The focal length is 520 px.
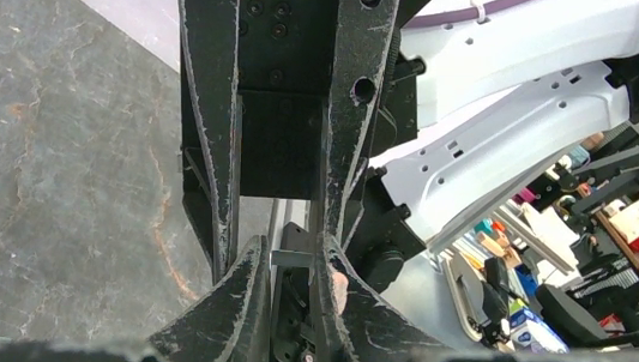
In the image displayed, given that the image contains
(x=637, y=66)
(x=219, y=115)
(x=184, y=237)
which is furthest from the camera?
(x=184, y=237)

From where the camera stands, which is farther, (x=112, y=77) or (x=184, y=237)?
(x=112, y=77)

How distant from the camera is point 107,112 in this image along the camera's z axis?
0.515 m

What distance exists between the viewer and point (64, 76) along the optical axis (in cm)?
50.5

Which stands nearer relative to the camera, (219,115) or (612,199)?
(219,115)

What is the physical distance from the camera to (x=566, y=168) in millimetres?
1403

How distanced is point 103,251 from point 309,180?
0.244m

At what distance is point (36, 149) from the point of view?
414 millimetres

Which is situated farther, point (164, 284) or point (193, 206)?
point (164, 284)

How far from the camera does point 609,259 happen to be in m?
3.620

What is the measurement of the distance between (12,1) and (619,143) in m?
1.437

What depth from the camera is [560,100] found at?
0.409 meters

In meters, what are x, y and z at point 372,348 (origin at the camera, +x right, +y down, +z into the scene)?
(0.007, 0.024, 0.073)

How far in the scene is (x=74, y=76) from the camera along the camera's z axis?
518 mm

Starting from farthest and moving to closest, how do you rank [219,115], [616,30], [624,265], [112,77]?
[624,265] > [112,77] > [616,30] > [219,115]

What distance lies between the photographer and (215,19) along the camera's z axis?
177 mm

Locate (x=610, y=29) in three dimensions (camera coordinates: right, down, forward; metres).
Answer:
(0.192, -0.100, 0.348)

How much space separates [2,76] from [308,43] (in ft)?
1.226

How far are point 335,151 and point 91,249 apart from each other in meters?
0.281

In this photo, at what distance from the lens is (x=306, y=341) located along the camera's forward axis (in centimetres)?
46.2

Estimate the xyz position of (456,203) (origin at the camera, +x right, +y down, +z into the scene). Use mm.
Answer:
(114, 19, 441)

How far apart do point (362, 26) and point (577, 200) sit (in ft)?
4.758

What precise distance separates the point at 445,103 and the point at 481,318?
512 millimetres
